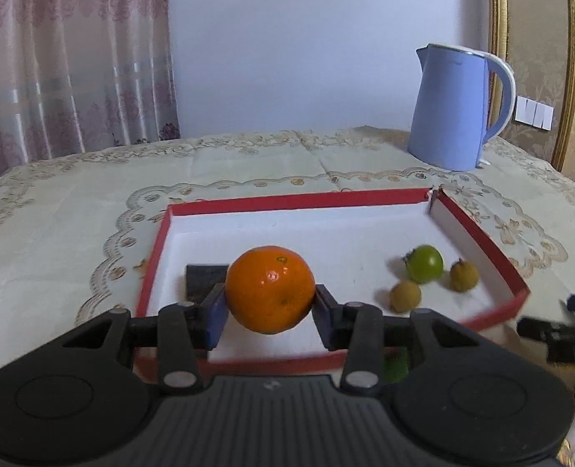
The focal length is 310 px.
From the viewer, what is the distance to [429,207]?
356 millimetres

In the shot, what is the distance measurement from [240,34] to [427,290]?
3.665 ft

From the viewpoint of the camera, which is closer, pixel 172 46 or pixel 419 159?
pixel 419 159

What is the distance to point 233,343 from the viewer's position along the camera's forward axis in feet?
0.686

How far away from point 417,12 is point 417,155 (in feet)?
2.293

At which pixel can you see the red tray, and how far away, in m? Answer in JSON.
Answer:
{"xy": [484, 243], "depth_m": 0.269}

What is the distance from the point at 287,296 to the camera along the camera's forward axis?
133mm

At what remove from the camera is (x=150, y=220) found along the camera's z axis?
340mm

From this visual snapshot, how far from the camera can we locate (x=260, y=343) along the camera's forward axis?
0.211 meters

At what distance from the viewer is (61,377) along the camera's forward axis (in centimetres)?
5.1

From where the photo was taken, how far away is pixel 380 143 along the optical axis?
597 mm

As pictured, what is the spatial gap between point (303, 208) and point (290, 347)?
0.161 m

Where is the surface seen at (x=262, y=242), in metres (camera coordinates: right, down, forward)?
(-0.024, 0.009, 0.307)

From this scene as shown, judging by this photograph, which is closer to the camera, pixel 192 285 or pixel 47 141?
pixel 192 285

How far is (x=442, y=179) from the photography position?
0.463m

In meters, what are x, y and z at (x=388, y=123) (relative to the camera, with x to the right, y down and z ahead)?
(0.394, -0.417, 1.100)

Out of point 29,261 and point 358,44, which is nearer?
point 29,261

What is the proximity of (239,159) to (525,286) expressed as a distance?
17.23 inches
